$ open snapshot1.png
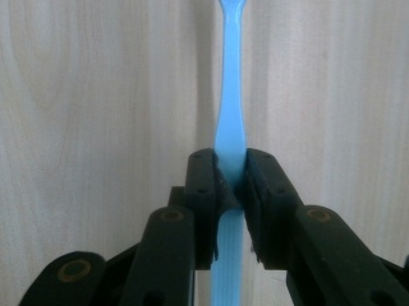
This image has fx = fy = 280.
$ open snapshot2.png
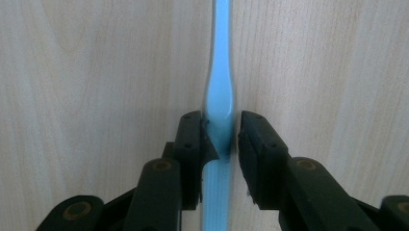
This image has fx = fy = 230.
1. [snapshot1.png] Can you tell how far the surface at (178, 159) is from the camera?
Its depth is about 13.5cm.
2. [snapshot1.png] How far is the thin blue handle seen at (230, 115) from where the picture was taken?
The thin blue handle seen at (230, 115) sits about 9.5cm away.
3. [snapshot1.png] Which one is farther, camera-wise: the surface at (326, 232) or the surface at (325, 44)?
The surface at (325, 44) is the farther one.
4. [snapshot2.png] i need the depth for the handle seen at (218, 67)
Looks like 10.7cm.
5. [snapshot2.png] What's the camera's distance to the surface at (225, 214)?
Close to 10.4cm.
